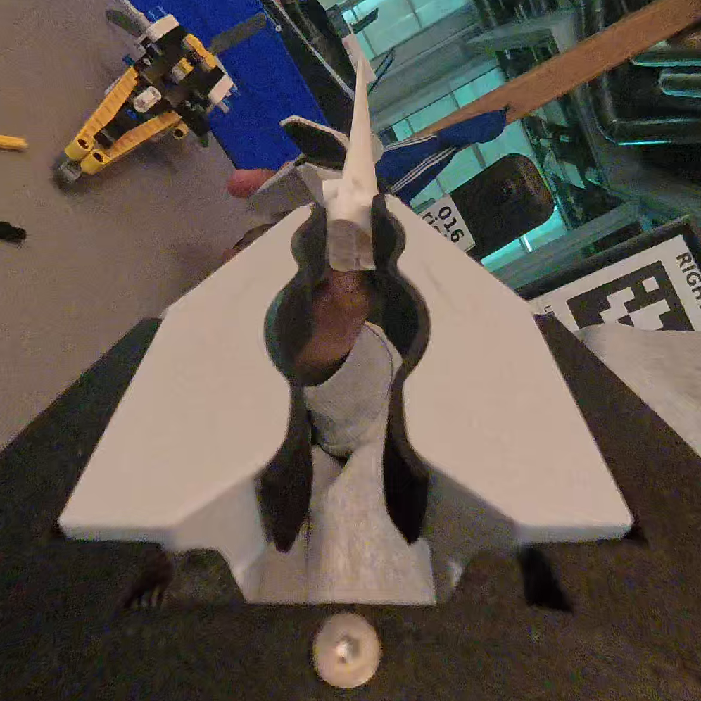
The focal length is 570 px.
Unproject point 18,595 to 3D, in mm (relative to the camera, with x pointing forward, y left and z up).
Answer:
(63, 34, -24)

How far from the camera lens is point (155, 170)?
35.2 centimetres

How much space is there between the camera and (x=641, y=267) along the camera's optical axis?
84.8cm

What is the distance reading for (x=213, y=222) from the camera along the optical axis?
414 millimetres

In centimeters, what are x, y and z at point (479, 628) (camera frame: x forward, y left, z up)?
(5.6, -1.2, -2.4)

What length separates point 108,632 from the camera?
56 mm

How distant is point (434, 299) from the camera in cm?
9.9

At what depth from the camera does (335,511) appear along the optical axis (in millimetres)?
324

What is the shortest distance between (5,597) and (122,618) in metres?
0.014

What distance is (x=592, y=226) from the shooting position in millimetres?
4051

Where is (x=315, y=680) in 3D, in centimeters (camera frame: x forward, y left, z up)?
(5.4, 0.3, -2.7)

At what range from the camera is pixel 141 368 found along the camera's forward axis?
87mm

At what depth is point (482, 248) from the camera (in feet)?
1.081
